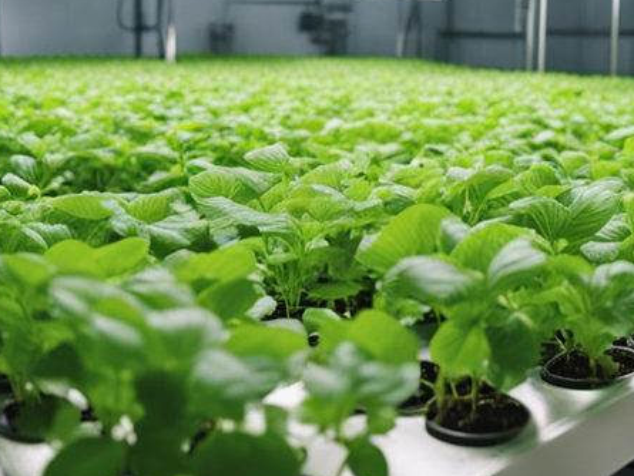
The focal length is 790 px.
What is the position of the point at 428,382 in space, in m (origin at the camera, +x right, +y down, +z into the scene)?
(0.12, 0.15, 0.85)

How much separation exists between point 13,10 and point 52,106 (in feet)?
18.8

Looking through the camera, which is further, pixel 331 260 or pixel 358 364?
pixel 331 260

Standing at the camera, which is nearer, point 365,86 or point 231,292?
point 231,292

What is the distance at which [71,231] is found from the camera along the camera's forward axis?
3.16 ft

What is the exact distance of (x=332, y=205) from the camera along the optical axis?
3.14ft

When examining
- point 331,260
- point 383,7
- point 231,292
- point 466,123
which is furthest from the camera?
point 383,7

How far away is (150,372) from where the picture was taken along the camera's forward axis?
539 millimetres

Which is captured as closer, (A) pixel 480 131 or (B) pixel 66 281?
(B) pixel 66 281

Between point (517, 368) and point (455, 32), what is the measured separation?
11.9 m

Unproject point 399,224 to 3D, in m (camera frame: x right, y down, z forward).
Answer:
(0.08, -0.01, 0.78)

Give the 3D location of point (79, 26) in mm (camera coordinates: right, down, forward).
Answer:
(-2550, -2280, 8470)

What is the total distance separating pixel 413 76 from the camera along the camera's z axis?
6040 mm

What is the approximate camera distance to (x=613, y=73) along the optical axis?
6855mm

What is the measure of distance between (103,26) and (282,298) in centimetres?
824

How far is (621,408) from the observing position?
836 millimetres

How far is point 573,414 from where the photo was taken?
2.63ft

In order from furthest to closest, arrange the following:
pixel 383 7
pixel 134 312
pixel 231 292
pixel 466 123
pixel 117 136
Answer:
pixel 383 7 → pixel 466 123 → pixel 117 136 → pixel 231 292 → pixel 134 312

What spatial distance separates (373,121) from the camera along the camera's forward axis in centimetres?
216

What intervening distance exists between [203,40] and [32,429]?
9313mm

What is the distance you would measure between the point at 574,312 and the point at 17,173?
43.4 inches

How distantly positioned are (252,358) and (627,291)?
43cm

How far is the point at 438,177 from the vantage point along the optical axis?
1.18m
